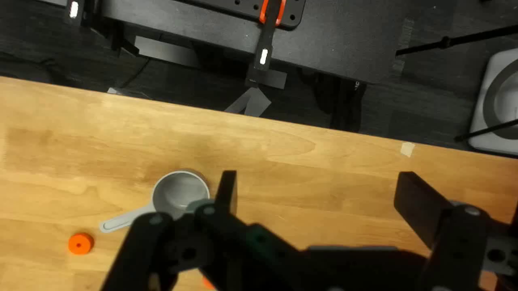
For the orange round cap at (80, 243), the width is 3.8 centimeters.
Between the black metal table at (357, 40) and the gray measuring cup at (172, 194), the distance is 37.6 centimeters.
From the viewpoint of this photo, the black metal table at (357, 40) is 41.7 centimeters away.
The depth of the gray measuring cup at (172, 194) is 50.2 centimeters.
